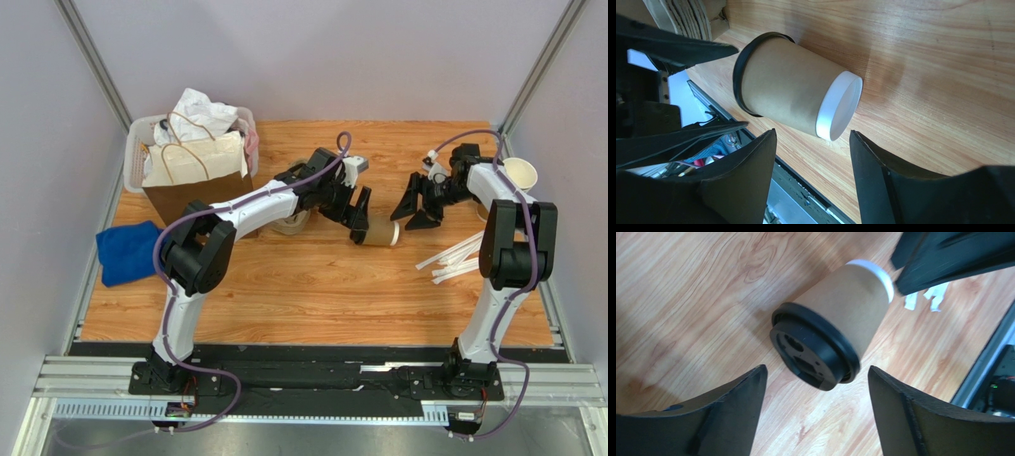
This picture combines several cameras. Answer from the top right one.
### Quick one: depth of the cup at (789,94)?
6.3 inches

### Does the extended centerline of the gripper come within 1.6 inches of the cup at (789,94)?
Yes

